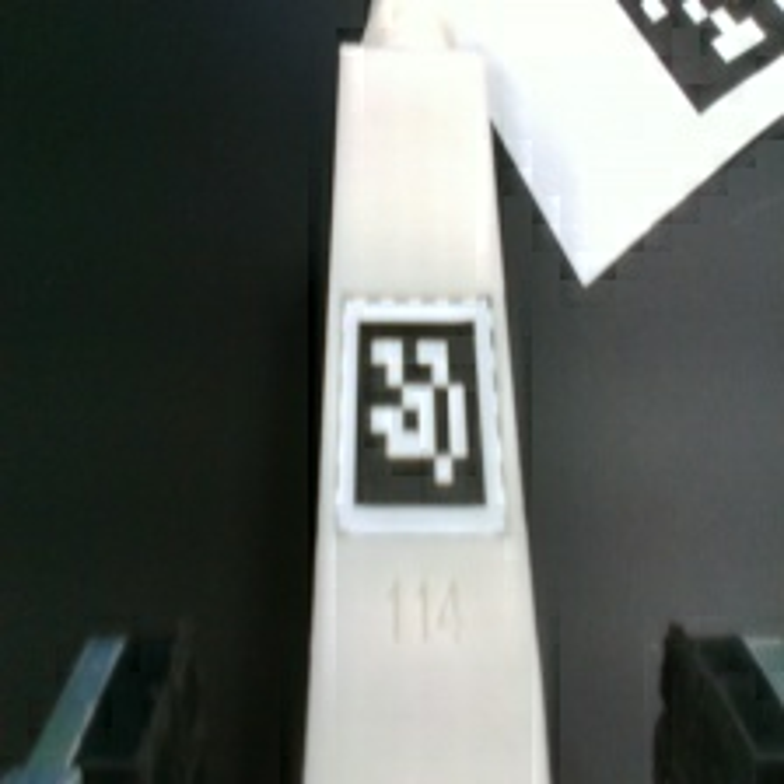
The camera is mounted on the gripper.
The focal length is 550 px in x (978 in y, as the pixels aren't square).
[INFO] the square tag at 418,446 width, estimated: 2.4 cm.
